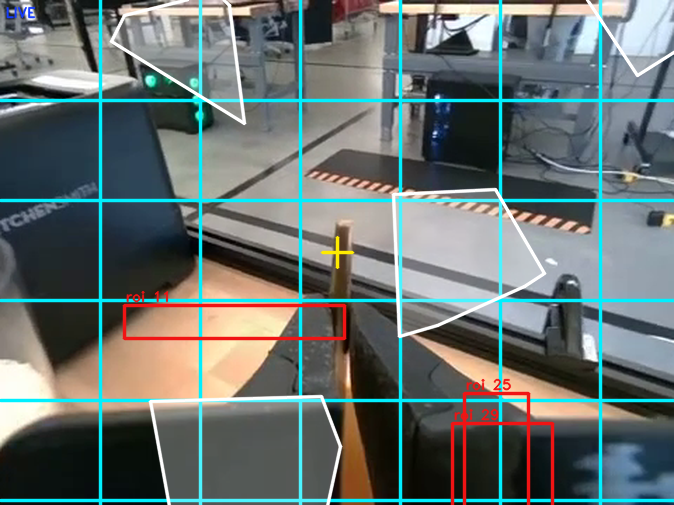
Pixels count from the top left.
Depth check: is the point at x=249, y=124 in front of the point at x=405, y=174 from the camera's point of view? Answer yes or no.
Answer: no
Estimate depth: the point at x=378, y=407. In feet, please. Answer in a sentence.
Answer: The estimated depth of the point at x=378, y=407 from the camera is 0.3 ft.
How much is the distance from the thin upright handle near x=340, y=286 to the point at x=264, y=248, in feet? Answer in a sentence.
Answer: The straight-line distance between the thin upright handle near x=340, y=286 and the point at x=264, y=248 is 0.9 ft.
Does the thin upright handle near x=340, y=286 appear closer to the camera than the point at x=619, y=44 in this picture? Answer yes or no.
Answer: yes
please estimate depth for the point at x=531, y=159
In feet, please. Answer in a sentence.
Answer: The range from the camera to the point at x=531, y=159 is 8.6 ft.
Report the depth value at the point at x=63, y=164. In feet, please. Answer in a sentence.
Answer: From where the picture was taken, the point at x=63, y=164 is about 0.9 ft away.
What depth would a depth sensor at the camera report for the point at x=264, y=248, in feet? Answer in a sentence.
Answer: Along the camera's viewing axis, the point at x=264, y=248 is 1.2 ft out.
